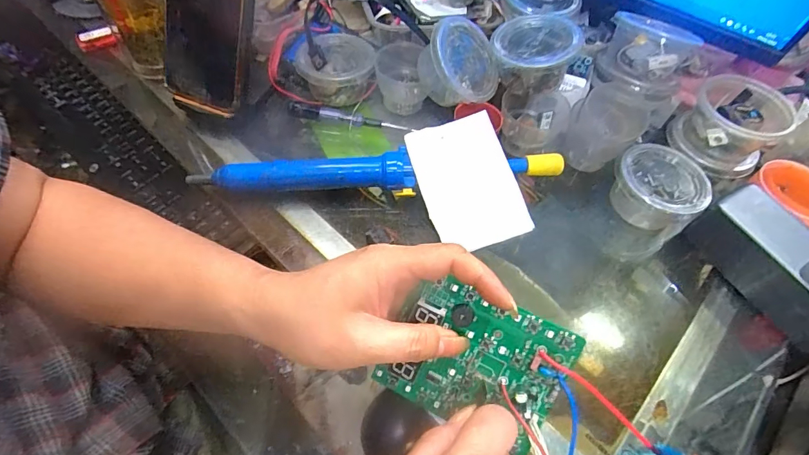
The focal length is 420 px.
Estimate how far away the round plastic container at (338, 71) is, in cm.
44.3
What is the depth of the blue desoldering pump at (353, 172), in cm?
37.6
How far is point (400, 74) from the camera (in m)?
0.421
